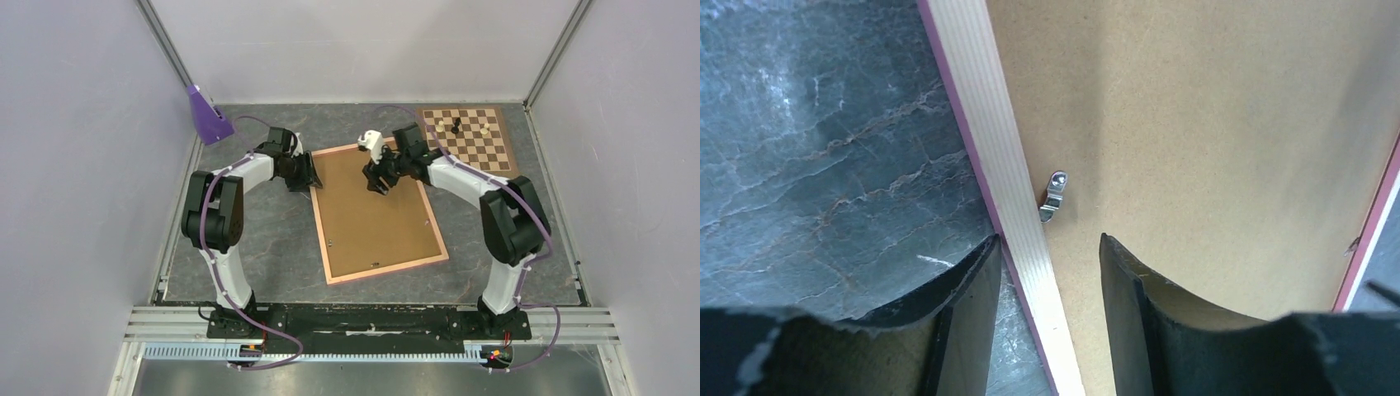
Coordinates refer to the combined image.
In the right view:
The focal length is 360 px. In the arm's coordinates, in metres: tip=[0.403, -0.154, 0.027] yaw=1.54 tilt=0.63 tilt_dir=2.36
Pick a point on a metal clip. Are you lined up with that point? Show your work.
Metal clip: pixel (1053, 196)
Going straight down, the gripper lands at: (1040, 231)
Error right in the picture ≈ 0.008 m
Error up in the picture ≈ 0.015 m
Picture right, in the arm's axes = (cos(yaw), sin(yaw)) = (cos(1.54), sin(1.54)) = (0.031, 1.000)
Picture up, in the arm's axes = (-sin(yaw), cos(yaw)) = (-1.000, 0.031)
Move = error right * picture right + error up * picture up = 0.008 * (0.031, 1.000) + 0.015 * (-1.000, 0.031) = (-0.015, 0.008) m
Goal = tip + move = (0.403, -0.154) + (-0.015, 0.008) = (0.388, -0.146) m
Length of the move = sqrt((-0.015)^2 + 0.008^2) = 0.017 m
Lined up (within 0.02 m)? 0.017 < 0.02, so yes
